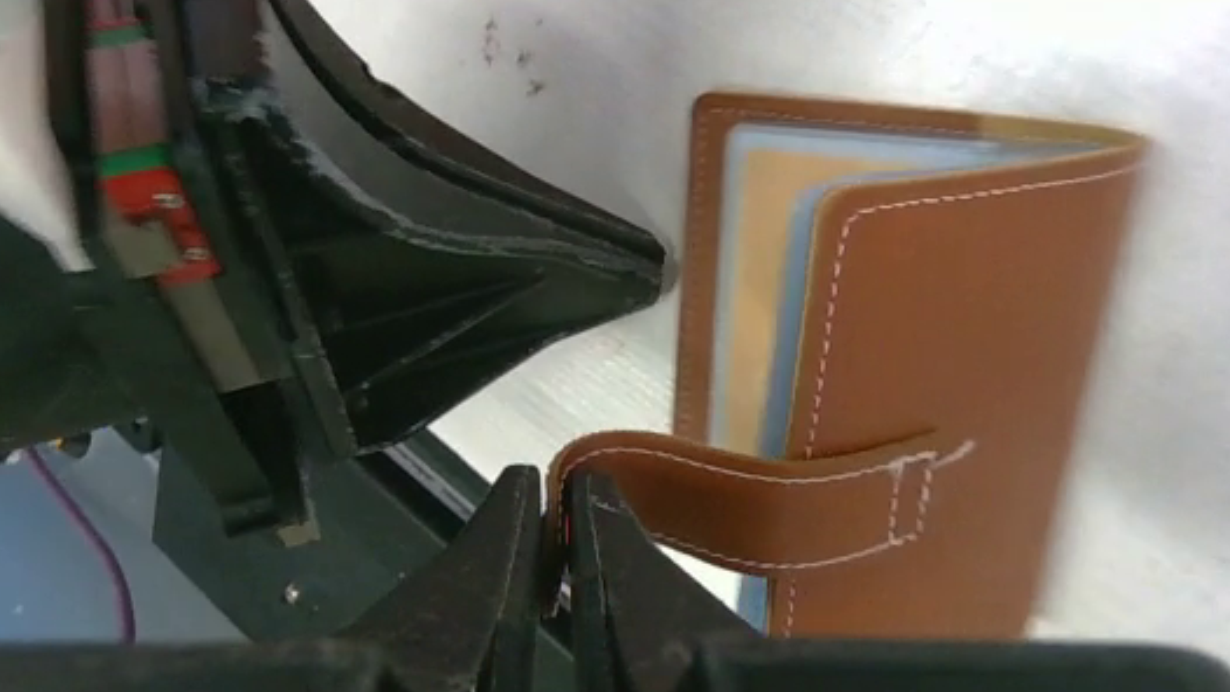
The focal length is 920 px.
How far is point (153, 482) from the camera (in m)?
0.399
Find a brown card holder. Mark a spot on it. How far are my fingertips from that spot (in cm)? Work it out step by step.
Where the fingertips would meet: pixel (556, 489), depth ≈ 14.9 cm
Brown card holder: pixel (889, 475), depth ≈ 14.8 cm
Forward = object depth - fingertip depth = 14.8 - 14.9 = -0.1 cm
Right of the fingertips ≈ 5.4 cm
Down from the fingertips ≈ -0.2 cm
Total distance = √(forward² + right² + down²) = √((-0.1)² + 5.4² + (-0.2)²) = 5.4 cm
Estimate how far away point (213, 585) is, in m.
0.398
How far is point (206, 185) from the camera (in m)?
0.112
